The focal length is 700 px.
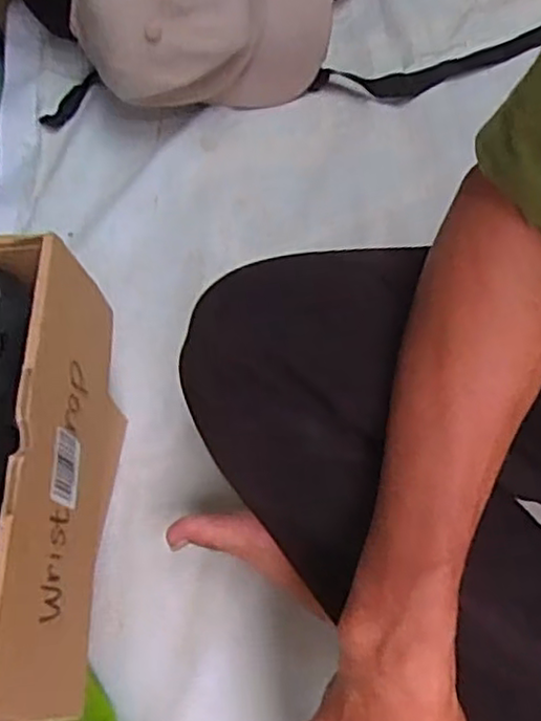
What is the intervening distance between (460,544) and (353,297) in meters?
0.146

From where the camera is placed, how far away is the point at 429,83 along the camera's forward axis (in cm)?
71.8

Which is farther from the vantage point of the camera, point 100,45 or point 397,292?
point 100,45

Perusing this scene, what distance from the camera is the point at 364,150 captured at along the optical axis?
2.266 ft

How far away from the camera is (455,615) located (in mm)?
308

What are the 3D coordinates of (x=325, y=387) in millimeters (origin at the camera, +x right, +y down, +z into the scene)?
(30, 14, 370)

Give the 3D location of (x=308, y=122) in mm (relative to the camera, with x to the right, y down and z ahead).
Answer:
(41, -251, 726)

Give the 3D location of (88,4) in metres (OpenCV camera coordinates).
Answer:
(-0.158, -0.312, 0.617)

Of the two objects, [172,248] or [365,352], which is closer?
[365,352]

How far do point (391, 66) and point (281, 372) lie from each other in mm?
538

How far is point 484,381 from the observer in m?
0.328

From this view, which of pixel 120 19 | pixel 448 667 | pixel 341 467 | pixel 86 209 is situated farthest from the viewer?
pixel 86 209

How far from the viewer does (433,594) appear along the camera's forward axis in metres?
0.307

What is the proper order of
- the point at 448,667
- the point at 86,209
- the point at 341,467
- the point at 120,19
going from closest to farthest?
the point at 448,667
the point at 341,467
the point at 120,19
the point at 86,209

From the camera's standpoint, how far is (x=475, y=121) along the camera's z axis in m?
0.697

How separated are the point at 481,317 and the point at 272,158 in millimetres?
430

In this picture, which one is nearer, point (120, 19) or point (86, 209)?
point (120, 19)

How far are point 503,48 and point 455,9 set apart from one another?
0.294 feet

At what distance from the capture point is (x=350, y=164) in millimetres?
684

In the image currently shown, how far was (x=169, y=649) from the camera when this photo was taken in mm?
499

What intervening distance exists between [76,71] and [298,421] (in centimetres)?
59.6

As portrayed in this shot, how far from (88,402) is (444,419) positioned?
223 millimetres

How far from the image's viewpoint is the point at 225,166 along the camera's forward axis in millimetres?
700
